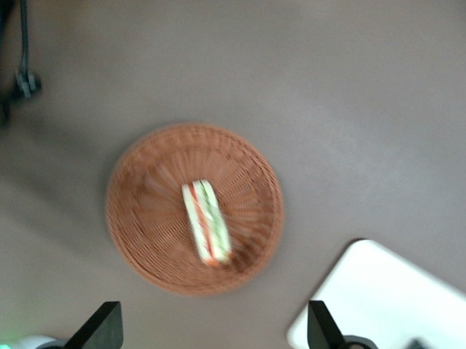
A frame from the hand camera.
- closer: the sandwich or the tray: The sandwich
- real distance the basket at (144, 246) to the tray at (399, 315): 52.1 centimeters
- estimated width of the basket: 29.0 centimeters
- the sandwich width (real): 5.1 centimeters
